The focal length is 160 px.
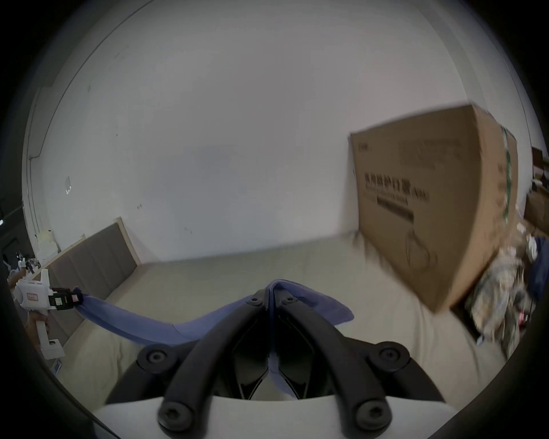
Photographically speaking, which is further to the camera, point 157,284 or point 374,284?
point 157,284

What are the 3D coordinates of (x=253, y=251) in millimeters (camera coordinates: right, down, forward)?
(-110, 162, 830)

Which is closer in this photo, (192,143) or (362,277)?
(362,277)

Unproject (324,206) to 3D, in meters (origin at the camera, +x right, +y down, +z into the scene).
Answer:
(0.246, -0.066, 0.767)

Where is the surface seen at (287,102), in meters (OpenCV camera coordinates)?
(0.060, -0.531, 0.609)

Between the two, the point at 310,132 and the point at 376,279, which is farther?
the point at 310,132

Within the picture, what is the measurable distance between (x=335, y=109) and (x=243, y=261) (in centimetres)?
83.7

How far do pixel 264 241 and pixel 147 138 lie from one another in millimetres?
902

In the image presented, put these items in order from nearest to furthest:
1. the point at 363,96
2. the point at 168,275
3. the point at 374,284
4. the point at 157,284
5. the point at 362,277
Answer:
the point at 374,284 → the point at 362,277 → the point at 363,96 → the point at 157,284 → the point at 168,275

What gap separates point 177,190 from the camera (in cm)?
76.5

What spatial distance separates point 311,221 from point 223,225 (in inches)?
17.76

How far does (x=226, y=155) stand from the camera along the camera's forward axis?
703mm

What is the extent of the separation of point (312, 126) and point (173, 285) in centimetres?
97.4

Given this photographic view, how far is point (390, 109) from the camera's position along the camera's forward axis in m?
0.561

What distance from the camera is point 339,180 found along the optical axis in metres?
0.721

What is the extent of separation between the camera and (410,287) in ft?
1.172

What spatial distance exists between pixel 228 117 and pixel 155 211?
2.227ft

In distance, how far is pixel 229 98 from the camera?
60.5 centimetres

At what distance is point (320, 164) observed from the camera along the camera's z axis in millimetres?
700

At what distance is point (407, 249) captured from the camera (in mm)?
389

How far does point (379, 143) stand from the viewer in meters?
0.436

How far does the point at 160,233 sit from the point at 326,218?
978mm

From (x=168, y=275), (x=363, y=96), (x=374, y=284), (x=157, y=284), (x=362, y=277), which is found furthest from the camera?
(x=168, y=275)
